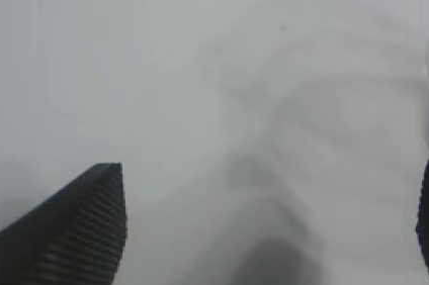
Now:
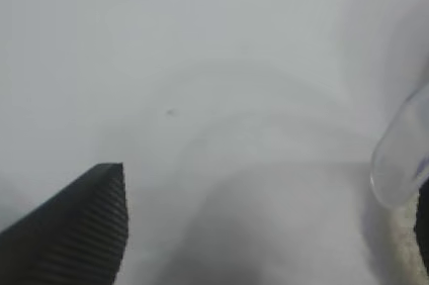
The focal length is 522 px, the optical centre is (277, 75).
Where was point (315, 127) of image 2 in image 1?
[401, 48]
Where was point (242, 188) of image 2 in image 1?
[333, 93]
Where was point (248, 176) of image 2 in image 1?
[338, 84]
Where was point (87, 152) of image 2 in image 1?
[206, 59]
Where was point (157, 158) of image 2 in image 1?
[261, 66]
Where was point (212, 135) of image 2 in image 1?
[308, 51]
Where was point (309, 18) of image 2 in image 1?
out of view
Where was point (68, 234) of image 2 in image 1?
on the gripper
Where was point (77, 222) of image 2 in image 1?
on the gripper
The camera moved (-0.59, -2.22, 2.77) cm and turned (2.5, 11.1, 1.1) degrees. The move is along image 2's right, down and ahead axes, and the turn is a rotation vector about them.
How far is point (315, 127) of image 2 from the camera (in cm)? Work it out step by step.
In image 1: (401, 48)
Lens distortion: small
Without the rotation = (401, 48) rotated by (-2.5, -11.1, -1.1) degrees = (297, 70)
Disparity in y = 70 - 127 = -57 px
Pixels from centre = 70 - 75 = -5 px
Depth = (focal length · move down - pixels from centre · move ahead) / disparity = (522 · (-2.22) - (-5) · 2.77) / (-57) = (-1158.84 - (-13.85)) / (-57) = -1144.99 / (-57) = 20.1 cm
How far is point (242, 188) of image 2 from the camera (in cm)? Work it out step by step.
In image 1: (333, 93)
Lens distortion: small
Without the rotation = (333, 93) rotated by (-2.5, -11.1, -1.1) degrees = (232, 116)
Disparity in y = 116 - 188 = -72 px
Pixels from centre = 116 - 75 = 41 px
Depth = (focal length · move down - pixels from centre · move ahead) / disparity = (522 · (-2.22) - 41 · 2.77) / (-72) = (-1158.84 - 113.57) / (-72) = -1272.41 / (-72) = 17.7 cm
